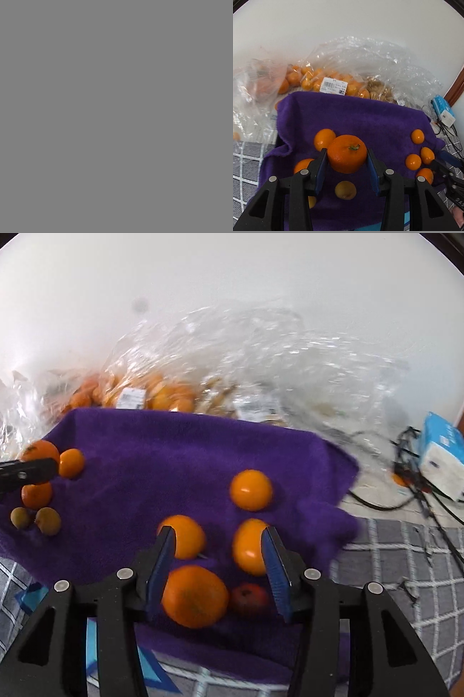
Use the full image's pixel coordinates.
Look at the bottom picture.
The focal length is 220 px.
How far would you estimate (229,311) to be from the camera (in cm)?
26.7

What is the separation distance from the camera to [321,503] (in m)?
0.150

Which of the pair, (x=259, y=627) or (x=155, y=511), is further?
(x=155, y=511)

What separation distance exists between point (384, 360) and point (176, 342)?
0.278 meters

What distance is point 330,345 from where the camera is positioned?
0.721 feet

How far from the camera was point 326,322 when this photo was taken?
25.8 cm

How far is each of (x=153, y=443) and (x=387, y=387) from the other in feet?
1.020

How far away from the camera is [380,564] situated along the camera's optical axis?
143 millimetres

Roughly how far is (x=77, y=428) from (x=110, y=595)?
0.273m

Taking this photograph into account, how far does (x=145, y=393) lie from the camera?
0.895 ft

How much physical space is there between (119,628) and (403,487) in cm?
30.1

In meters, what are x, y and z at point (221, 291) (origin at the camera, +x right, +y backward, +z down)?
(-0.010, -0.255, -0.261)

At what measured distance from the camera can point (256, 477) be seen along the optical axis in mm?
173

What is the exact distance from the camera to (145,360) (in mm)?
294

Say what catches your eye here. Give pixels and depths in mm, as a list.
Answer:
- orange [183, 536]: 142 mm

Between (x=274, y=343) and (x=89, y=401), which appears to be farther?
(x=89, y=401)

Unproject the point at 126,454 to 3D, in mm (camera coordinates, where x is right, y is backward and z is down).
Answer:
(-120, -229, -13)

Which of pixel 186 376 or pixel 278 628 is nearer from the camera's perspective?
pixel 278 628
